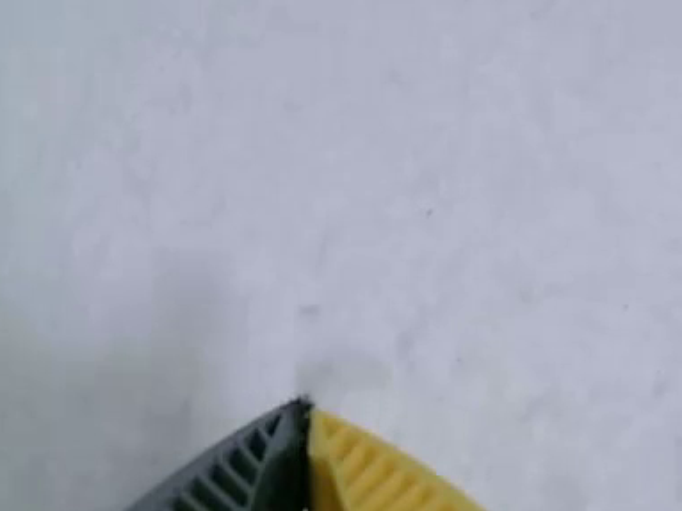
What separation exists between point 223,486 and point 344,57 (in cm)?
10.9

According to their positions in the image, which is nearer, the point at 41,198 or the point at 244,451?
the point at 244,451

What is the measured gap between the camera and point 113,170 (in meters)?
0.17

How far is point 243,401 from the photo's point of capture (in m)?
0.16

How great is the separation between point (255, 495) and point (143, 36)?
119 mm

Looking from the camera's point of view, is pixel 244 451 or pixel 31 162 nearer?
pixel 244 451

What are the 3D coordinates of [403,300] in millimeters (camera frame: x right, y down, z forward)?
(13, 9, 166)

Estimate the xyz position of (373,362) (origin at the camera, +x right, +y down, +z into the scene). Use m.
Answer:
(0.006, 0.022, 0.162)

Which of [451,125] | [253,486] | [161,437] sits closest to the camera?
[253,486]

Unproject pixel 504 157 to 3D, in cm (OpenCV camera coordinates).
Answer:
(3.6, -2.2, 17.8)

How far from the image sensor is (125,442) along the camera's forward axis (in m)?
0.15

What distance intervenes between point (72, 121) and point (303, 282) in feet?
0.20

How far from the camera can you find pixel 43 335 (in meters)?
0.16

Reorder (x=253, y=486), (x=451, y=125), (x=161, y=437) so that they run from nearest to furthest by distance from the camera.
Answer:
(x=253, y=486), (x=161, y=437), (x=451, y=125)

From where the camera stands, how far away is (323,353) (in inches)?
6.38

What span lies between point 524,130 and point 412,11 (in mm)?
39

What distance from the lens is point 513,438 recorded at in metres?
0.16

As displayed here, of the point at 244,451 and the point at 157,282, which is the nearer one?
the point at 244,451

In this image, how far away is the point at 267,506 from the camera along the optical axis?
10.6 centimetres

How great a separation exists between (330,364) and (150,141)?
0.06 metres

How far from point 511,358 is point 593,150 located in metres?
0.05

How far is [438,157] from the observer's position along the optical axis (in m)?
0.18

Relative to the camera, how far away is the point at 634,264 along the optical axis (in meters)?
0.17
